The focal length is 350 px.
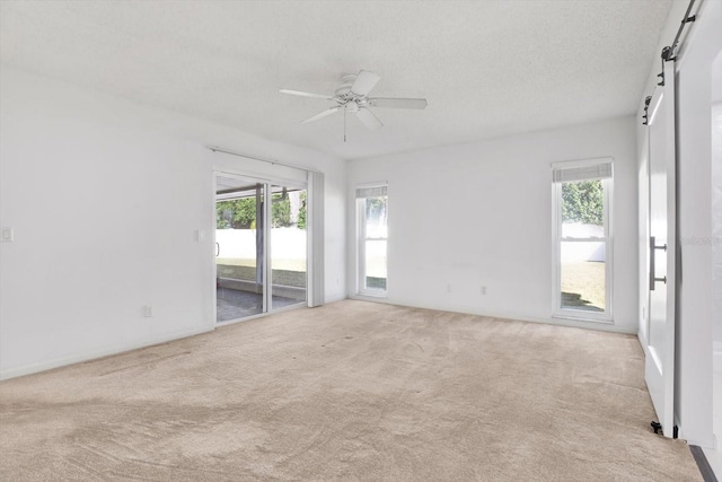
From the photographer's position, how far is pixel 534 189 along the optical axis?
4.95 meters

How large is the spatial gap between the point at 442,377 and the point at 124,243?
11.4 ft

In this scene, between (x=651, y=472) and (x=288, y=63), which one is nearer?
(x=651, y=472)

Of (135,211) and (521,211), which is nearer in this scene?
(135,211)

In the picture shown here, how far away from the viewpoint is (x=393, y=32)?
2.54 meters

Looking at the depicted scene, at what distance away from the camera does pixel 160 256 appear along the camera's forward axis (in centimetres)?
407

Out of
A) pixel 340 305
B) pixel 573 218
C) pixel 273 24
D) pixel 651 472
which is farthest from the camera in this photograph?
pixel 340 305

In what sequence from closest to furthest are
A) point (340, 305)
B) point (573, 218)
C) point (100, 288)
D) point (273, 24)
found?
point (273, 24) < point (100, 288) < point (573, 218) < point (340, 305)

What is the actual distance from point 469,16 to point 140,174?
3.60 meters

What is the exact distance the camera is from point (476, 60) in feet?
9.68

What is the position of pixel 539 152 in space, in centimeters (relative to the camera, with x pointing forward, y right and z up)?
(492, 248, 122)

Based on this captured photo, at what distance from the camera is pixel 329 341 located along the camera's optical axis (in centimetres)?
409

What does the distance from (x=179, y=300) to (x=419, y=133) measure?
3.82m

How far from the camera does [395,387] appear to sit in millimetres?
2809

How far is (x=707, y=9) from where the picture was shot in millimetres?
1526

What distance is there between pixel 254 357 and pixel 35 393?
1650 mm

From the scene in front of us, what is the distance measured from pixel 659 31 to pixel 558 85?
0.94 metres

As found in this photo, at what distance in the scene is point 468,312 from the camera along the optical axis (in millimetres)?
5500

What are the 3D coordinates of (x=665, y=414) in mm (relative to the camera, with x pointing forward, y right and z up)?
(2039, 1748, -999)

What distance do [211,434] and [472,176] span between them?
15.5 ft

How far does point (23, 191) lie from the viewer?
10.2 ft

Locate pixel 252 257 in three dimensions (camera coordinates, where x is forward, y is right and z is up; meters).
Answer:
(5.27, -1.62, -0.25)

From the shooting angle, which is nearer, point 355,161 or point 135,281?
point 135,281
